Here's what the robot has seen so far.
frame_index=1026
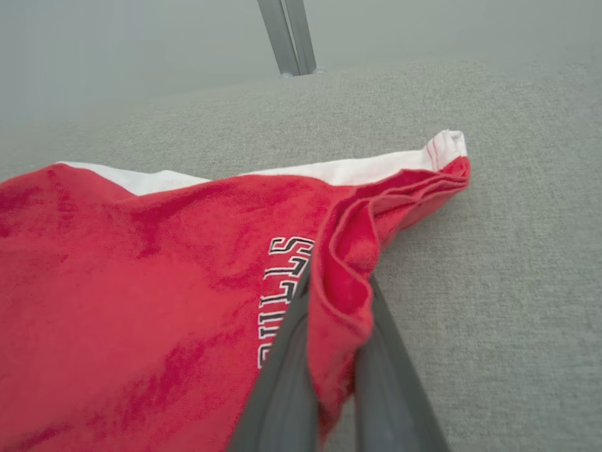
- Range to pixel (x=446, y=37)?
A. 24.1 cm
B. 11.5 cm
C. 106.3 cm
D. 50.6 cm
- D.
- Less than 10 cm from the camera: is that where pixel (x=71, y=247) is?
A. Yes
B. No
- B.
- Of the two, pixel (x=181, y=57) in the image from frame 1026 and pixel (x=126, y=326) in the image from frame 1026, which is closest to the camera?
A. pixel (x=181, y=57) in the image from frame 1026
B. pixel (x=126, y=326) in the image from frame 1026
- B.
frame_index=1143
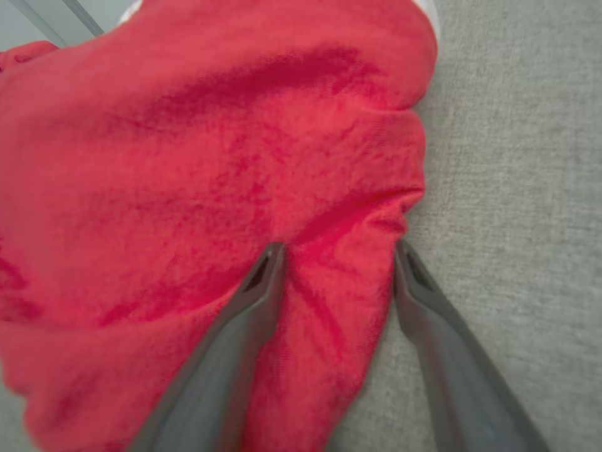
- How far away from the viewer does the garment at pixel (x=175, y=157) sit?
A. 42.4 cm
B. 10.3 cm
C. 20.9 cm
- B.
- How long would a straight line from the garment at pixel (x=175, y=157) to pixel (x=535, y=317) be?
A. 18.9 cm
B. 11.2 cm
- B.
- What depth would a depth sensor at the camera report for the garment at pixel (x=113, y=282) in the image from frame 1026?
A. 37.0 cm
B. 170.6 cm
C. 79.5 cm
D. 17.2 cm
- D.
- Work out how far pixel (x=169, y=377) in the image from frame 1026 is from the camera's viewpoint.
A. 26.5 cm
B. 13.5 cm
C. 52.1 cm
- B.
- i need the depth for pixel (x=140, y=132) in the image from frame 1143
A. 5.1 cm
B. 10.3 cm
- B.
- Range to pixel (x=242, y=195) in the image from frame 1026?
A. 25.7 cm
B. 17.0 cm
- B.
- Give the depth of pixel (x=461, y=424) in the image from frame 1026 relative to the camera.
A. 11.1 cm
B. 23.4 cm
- A.
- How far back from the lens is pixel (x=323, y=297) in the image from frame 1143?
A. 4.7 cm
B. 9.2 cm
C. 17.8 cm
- B.
